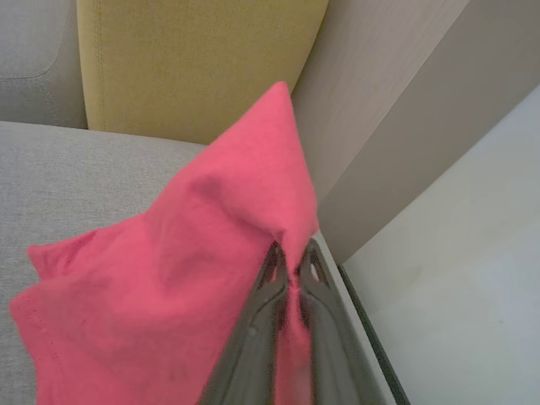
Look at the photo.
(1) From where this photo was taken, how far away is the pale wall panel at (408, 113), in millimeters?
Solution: Around 351mm.
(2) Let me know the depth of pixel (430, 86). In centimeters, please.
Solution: Around 32.6cm.
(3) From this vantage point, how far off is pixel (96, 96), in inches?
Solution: Around 16.5in.
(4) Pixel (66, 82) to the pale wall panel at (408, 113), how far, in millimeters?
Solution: Around 513mm.
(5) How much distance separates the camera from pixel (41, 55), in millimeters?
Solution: Around 449mm.
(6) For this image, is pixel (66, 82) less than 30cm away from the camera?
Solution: Nope.
